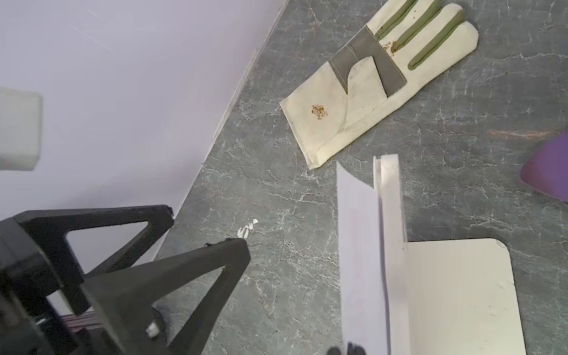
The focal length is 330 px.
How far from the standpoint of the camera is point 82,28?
469 millimetres

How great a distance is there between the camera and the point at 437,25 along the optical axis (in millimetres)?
375

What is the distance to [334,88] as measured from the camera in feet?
1.483

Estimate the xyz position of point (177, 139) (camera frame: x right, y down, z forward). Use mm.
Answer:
(-165, -57, 583)

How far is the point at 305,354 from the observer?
37.0 centimetres

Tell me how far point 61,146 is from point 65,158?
0.052 ft

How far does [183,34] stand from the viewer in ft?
1.779

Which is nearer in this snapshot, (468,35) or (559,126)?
(559,126)

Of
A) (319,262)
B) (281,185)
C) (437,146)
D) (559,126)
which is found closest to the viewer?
(559,126)

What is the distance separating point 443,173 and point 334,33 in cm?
26.9

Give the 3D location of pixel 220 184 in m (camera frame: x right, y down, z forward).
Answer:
(-0.091, 0.011, 0.541)

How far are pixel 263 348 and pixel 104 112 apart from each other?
1.203 ft

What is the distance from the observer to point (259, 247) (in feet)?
1.496

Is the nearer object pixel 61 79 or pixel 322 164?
pixel 322 164

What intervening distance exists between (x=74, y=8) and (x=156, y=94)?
0.429 ft

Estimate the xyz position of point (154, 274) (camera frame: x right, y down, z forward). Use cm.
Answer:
(-5.2, 3.8, 15.0)

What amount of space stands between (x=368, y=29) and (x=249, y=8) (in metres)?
0.239

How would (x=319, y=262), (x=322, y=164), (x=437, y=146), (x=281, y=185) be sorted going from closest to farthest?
(x=437, y=146), (x=319, y=262), (x=322, y=164), (x=281, y=185)

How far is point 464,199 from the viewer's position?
311mm

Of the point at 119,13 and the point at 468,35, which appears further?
the point at 119,13

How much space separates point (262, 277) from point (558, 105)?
376 mm

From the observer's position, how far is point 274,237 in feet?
1.461

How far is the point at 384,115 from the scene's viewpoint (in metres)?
0.388
